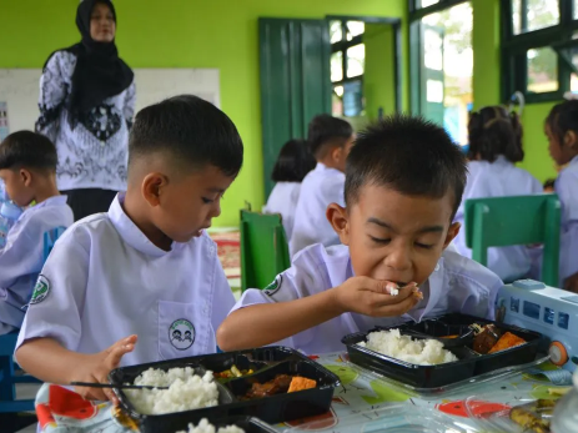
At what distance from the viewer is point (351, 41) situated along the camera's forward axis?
30.4ft

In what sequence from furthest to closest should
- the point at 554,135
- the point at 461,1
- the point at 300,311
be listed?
the point at 461,1
the point at 554,135
the point at 300,311

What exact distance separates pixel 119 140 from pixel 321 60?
521 cm

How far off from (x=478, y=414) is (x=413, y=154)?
516 mm

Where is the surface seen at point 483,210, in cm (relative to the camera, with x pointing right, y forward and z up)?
(69, 219, 2)

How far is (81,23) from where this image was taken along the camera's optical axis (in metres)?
3.02

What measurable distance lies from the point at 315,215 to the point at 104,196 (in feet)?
3.48

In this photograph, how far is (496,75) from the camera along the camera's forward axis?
630 cm

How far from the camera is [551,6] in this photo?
5.68m

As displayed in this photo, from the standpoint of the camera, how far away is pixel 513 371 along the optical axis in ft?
3.05

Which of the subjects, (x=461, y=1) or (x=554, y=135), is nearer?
(x=554, y=135)

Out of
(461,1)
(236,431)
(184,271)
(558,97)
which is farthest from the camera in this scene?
(461,1)

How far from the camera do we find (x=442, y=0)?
7.32 meters

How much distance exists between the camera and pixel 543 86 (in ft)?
19.1

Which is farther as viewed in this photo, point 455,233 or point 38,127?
point 38,127

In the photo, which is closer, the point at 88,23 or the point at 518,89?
the point at 88,23

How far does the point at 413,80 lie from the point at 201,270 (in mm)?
7234

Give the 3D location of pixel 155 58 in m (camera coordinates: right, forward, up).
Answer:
(-1.59, 7.34, 1.89)

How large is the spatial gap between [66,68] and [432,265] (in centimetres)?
234

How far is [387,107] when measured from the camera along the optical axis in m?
8.41

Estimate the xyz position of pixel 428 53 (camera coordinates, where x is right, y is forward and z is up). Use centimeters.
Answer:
(185, 812, 216)

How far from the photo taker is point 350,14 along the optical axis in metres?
8.06

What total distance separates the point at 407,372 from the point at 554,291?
0.40 metres
